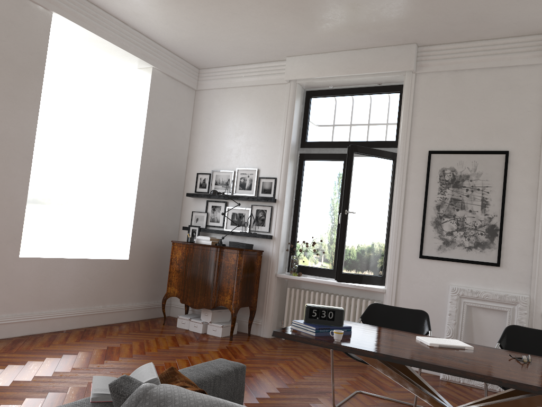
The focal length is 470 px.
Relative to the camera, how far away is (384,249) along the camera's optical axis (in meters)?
6.12

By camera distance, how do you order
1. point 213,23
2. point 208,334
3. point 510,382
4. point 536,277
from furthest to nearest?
point 208,334
point 213,23
point 536,277
point 510,382

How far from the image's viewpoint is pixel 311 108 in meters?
6.94

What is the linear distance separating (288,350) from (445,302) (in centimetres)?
201

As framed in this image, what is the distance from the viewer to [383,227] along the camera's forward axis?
613 cm

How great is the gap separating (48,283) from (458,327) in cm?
477

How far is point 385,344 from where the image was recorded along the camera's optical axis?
3089mm

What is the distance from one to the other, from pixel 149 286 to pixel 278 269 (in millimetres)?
1976

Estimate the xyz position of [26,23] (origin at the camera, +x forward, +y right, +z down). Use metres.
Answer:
(5.07, -2.64, -2.06)

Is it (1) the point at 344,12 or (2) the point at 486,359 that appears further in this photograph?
(1) the point at 344,12

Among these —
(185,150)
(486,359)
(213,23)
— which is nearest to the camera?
(486,359)

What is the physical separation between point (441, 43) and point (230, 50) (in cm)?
285

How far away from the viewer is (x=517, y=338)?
3.86 metres

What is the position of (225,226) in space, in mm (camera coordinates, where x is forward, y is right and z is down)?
(7062, -689, 192)

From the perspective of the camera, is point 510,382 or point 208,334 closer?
point 510,382

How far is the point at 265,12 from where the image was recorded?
18.1ft

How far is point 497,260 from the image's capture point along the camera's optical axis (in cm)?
528

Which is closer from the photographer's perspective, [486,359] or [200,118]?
[486,359]

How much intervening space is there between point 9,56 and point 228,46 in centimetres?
281

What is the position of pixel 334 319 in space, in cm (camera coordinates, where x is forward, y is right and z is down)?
(324, 44, 73)

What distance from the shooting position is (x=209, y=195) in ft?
23.3

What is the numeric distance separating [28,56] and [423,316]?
16.0 feet

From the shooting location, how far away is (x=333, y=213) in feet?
21.7
